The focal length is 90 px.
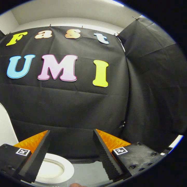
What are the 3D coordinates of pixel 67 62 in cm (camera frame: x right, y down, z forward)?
(-24.8, -37.7, 79.3)

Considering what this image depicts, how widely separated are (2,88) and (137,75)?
1559mm

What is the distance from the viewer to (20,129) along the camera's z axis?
530 mm

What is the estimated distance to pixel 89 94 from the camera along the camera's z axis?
797mm

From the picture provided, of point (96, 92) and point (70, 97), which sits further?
point (96, 92)

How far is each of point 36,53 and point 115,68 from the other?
0.954 meters

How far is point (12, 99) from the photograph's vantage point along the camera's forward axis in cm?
54.9

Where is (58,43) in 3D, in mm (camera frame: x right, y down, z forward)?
(-382, -717, 815)

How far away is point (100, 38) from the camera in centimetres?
106.5

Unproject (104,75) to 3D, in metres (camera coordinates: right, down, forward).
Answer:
(0.122, -0.221, 0.901)

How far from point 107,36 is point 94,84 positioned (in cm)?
113.0

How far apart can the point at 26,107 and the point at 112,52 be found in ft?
4.241

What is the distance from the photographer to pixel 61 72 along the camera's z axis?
0.752 meters

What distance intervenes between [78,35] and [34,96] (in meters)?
1.110

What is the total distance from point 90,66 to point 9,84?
2.941ft

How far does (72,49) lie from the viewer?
85.4 centimetres

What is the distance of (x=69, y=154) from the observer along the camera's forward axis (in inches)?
25.20

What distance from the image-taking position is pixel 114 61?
1014 mm

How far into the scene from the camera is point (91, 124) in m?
0.754
